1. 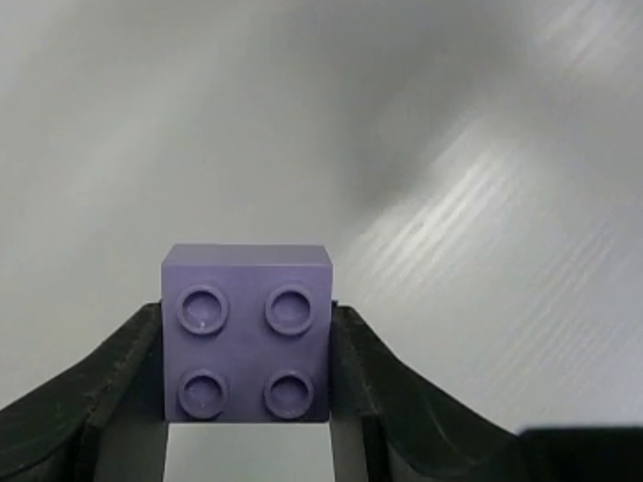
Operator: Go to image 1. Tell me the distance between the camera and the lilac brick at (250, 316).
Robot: Maybe 12.9 centimetres.
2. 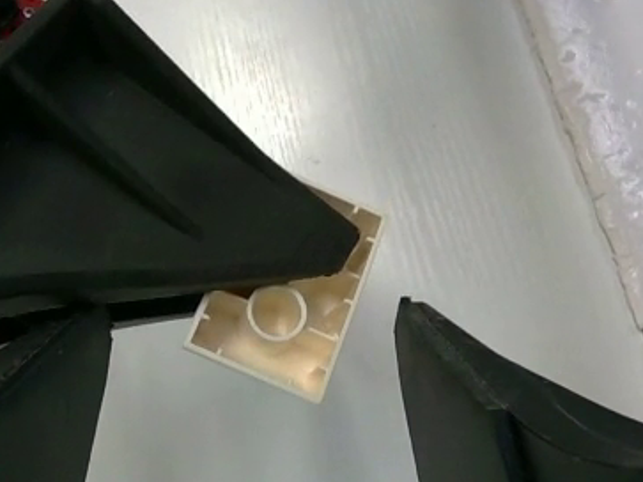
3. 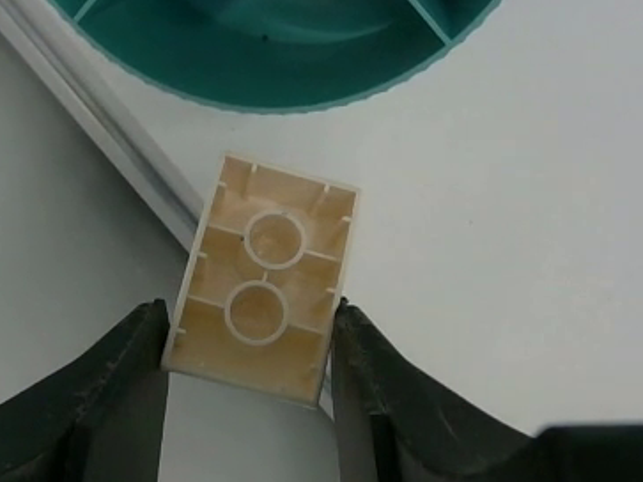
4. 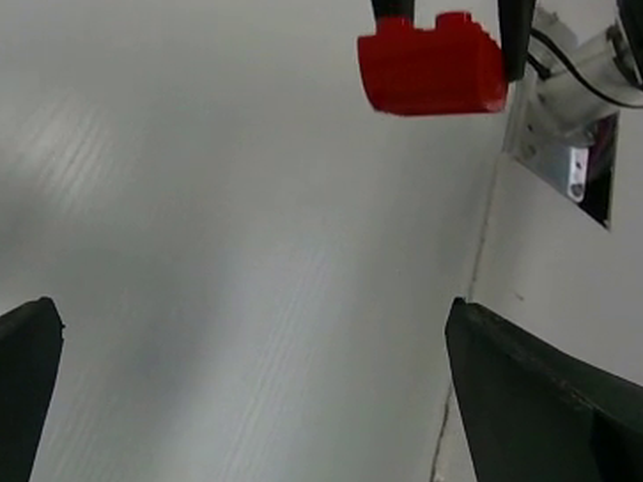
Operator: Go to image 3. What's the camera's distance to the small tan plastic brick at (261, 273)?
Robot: Depth: 14.2 centimetres.
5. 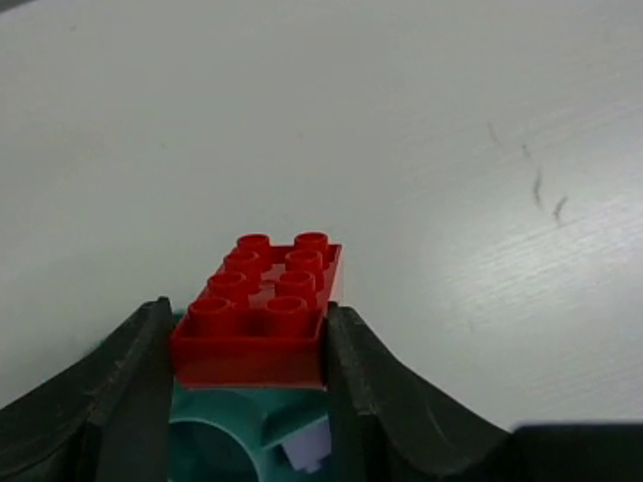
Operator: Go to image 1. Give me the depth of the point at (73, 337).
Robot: 31.5 centimetres.
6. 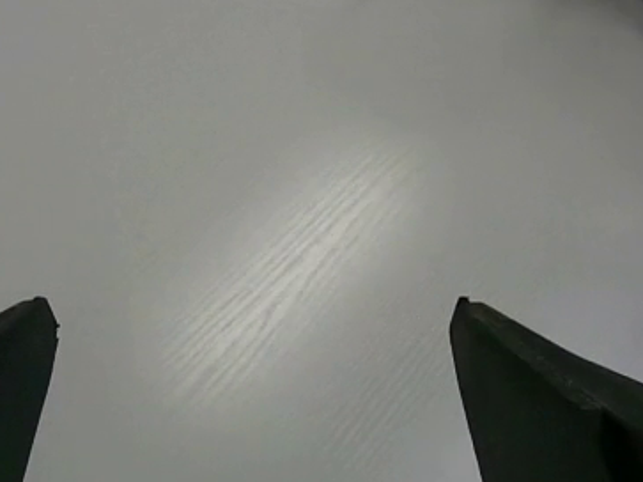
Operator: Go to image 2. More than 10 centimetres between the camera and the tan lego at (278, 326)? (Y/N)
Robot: Y.
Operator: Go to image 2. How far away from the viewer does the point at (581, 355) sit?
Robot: 32.9 centimetres.
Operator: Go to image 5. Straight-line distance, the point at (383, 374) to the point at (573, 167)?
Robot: Close to 33.7 centimetres.
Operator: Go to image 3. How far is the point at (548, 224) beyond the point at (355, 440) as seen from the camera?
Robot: Around 20.1 centimetres, I think.
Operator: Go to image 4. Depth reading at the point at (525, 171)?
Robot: 59.2 centimetres.
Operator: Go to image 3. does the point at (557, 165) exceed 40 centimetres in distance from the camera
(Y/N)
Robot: N.
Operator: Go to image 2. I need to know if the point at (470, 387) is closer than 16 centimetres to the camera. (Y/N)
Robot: Y.
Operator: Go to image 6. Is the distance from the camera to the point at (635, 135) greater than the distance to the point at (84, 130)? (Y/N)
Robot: Y.
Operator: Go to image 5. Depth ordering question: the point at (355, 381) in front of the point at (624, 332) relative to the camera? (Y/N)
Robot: Y.
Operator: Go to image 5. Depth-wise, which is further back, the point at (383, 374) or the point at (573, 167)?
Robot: The point at (573, 167), by depth.
